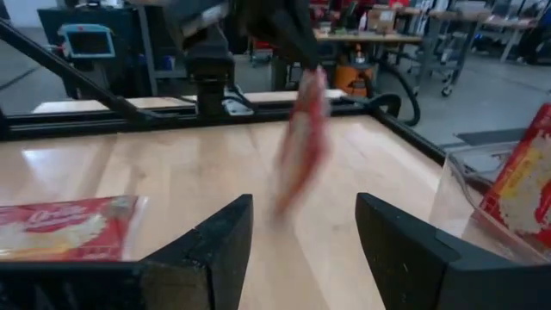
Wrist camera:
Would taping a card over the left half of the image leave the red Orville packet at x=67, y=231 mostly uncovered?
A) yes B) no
B
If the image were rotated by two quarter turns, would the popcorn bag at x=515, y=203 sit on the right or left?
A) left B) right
A
